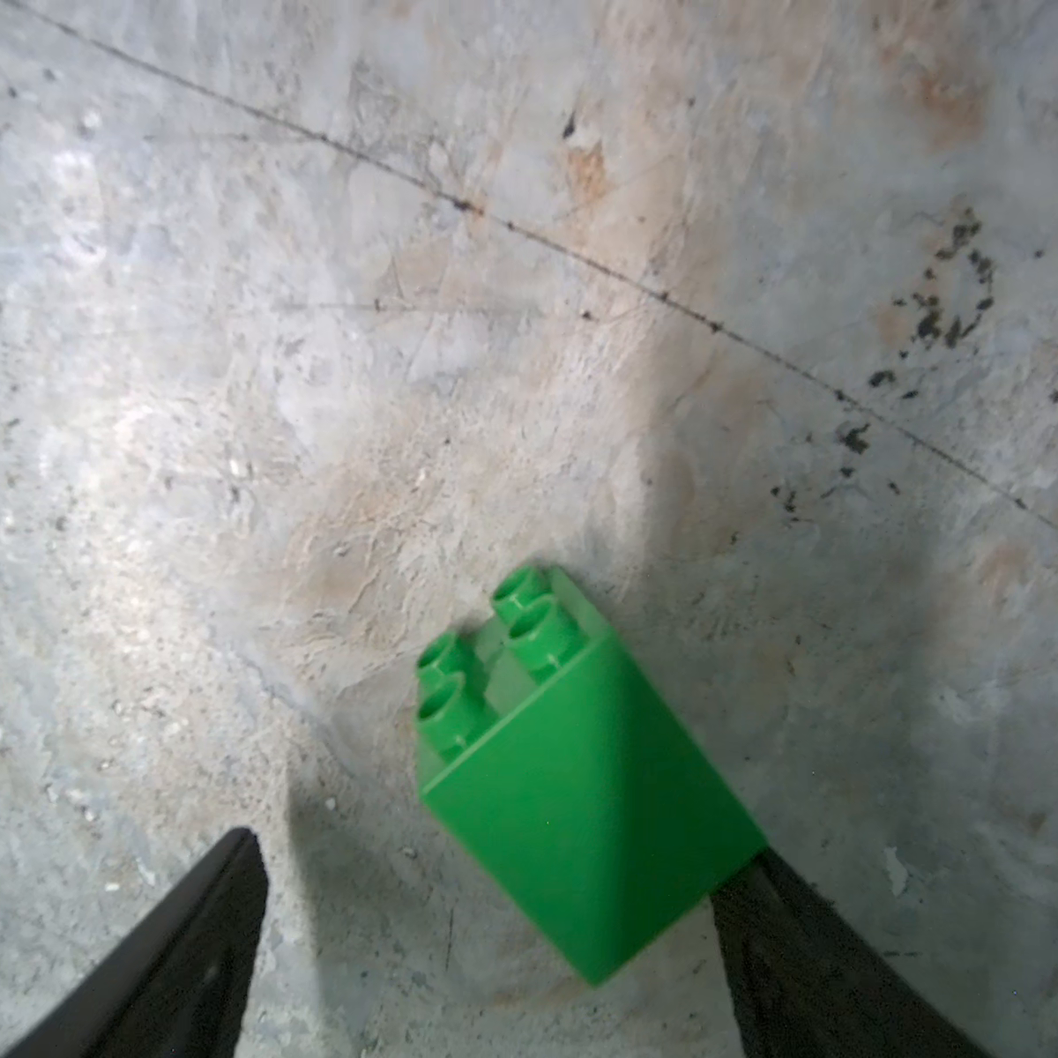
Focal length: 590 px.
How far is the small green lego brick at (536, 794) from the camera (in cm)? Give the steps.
True size ≈ 3.2 cm
Edges: (468, 850), (658, 695)
Size in the image = sqrt((658 - 468)^2 + (850 - 695)^2) = 245 px
Depth = focal length * true size / size in the image = 590 * 3.2 / 245 = 7.7 cm
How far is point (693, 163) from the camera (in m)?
0.097
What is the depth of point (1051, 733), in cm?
12.4
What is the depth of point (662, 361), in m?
0.102
